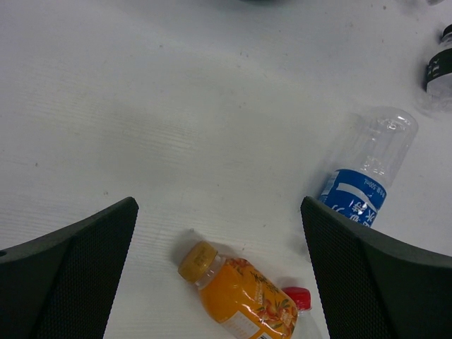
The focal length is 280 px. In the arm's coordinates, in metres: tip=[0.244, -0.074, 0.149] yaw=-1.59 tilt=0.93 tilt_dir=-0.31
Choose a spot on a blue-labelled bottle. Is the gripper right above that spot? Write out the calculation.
Blue-labelled bottle: at (355, 188)
Spot straight below the gripper: (170, 199)
Gap right in the picture ≈ 0.194 m
Gap up in the picture ≈ 0.011 m
Picture right, in the arm's axes = (cos(yaw), sin(yaw)) = (cos(-1.59), sin(-1.59)) = (-0.019, -1.000)
Picture up, in the arm's axes = (-sin(yaw), cos(yaw)) = (1.000, -0.019)
Move = gap right × picture right + gap up × picture up = 0.194 × (-0.019, -1.000) + 0.011 × (1.000, -0.019) = (0.007, -0.194) m
New position = tip + move = (0.244, -0.074) + (0.007, -0.194) = (0.251, -0.268) m
Distance to move = √(0.007² + (-0.194)²) = 0.194 m
Lined up (within 0.02 m)? 0.194 ≥ 0.02, so no
